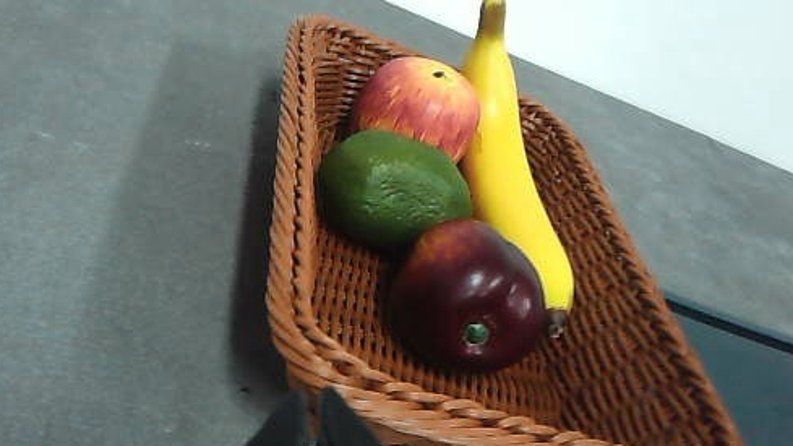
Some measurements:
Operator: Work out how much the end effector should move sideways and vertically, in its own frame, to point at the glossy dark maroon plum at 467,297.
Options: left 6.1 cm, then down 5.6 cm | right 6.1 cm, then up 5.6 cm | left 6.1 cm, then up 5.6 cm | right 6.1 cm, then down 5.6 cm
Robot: right 6.1 cm, then down 5.6 cm
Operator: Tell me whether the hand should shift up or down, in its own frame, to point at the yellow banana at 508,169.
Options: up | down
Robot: down
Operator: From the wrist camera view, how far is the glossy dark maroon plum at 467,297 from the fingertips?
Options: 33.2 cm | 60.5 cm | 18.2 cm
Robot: 18.2 cm
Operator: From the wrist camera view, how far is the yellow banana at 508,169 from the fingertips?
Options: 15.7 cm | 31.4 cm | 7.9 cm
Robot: 31.4 cm
